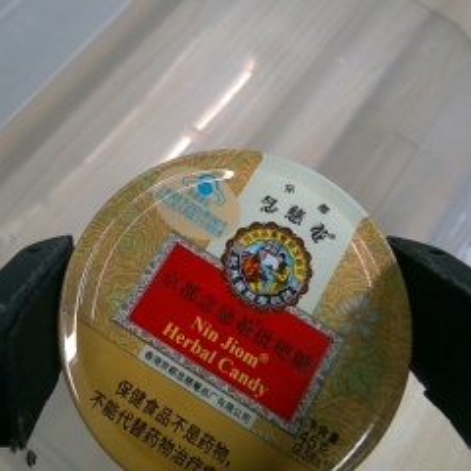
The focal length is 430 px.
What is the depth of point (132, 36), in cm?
25.9
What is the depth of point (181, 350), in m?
0.08
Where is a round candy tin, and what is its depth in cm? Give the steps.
Location: (234, 311)
Edge pixels: (61, 311), (407, 311)
Size in pixels = 407 − 61 = 346 px
Actual size ≈ 6.5 cm
Distance from the camera = focal length × actual size / size in pixels = 430 × 6.5 / 346 = 8.1 cm
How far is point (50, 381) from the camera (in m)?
0.08
